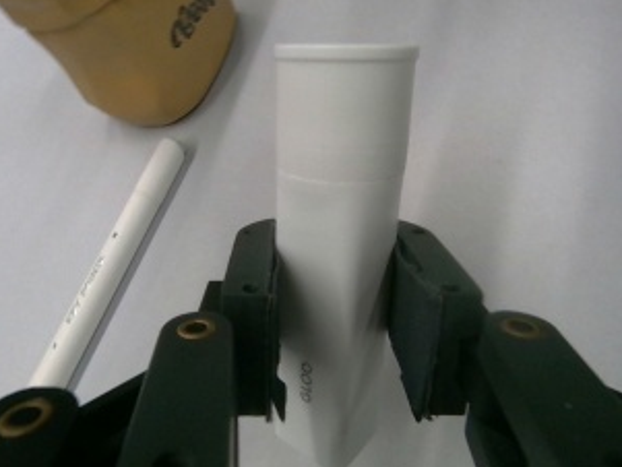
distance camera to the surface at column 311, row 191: 8cm
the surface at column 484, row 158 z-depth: 15cm
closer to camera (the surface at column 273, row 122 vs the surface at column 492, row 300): The surface at column 492, row 300
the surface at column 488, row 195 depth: 15cm
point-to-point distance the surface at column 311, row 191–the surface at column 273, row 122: 11cm
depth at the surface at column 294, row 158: 8cm
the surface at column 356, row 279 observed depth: 9cm
